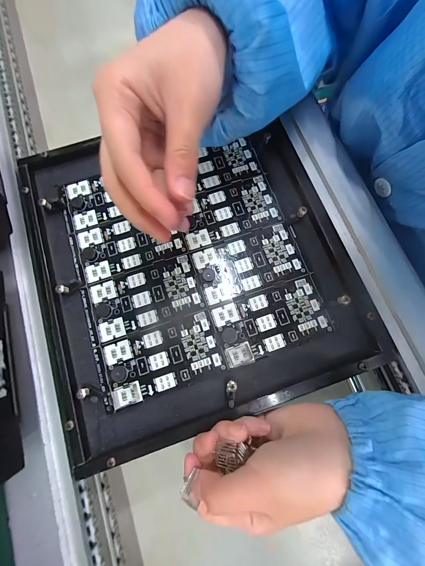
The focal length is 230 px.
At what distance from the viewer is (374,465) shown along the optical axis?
125 mm

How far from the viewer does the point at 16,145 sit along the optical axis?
0.856ft

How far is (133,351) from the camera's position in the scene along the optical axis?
204 millimetres

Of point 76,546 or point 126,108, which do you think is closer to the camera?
point 126,108

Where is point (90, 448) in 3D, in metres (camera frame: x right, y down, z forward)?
(-0.098, 0.133, 0.188)

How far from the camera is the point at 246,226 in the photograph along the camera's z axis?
0.230m

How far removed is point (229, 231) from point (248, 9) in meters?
0.142

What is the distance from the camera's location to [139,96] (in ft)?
0.396

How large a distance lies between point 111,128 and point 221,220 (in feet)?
0.431

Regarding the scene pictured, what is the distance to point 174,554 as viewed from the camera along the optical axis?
0.870ft

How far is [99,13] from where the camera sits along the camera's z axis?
1.547 feet

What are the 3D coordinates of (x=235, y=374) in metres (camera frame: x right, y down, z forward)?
(0.020, 0.078, 0.199)

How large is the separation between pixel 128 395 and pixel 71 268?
128 mm

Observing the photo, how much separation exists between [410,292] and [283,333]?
0.419ft

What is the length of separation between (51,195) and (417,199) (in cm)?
35.2

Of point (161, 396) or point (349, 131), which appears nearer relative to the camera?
point (161, 396)

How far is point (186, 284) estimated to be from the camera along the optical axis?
218 mm

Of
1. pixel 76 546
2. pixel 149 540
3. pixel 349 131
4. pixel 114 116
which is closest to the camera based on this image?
pixel 114 116

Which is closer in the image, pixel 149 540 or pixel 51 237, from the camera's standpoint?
pixel 51 237

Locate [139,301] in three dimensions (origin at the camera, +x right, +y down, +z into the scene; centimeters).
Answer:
(-6.7, 1.7, 21.4)

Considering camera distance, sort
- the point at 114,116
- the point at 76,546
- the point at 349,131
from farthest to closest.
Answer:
1. the point at 349,131
2. the point at 76,546
3. the point at 114,116

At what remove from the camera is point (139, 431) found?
0.625 ft

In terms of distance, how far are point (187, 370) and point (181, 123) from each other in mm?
176
